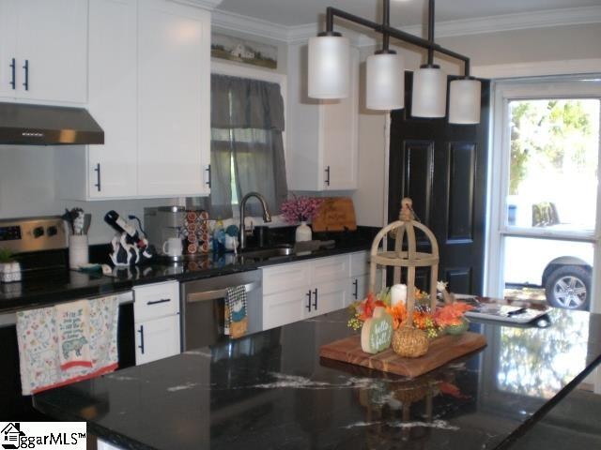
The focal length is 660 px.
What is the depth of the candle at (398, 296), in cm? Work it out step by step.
Edge pixels: (397, 283), (397, 304)
Actual span ≈ 7.3 cm
Span in the image = 304 - 283 = 21 px
Depth = focal length * actual span / span in the image = 660 * 7.3 / 21 = 229.4 cm
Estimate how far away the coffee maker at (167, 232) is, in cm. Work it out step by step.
Edge pixels: (172, 205), (172, 259)
Actual span ≈ 33.0 cm
Span in the image = 259 - 205 = 54 px
Depth = focal length * actual span / span in the image = 660 * 33.0 / 54 = 403.3 cm
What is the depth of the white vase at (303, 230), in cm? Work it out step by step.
Edge pixels: (303, 221), (303, 242)
Actual span ≈ 15.9 cm
Span in the image = 242 - 221 = 21 px
Depth = focal length * actual span / span in the image = 660 * 15.9 / 21 = 499.7 cm
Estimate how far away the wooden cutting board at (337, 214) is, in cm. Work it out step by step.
Edge pixels: (311, 222), (356, 222)
Actual span ≈ 36.3 cm
Span in the image = 356 - 311 = 45 px
Depth = focal length * actual span / span in the image = 660 * 36.3 / 45 = 532.4 cm
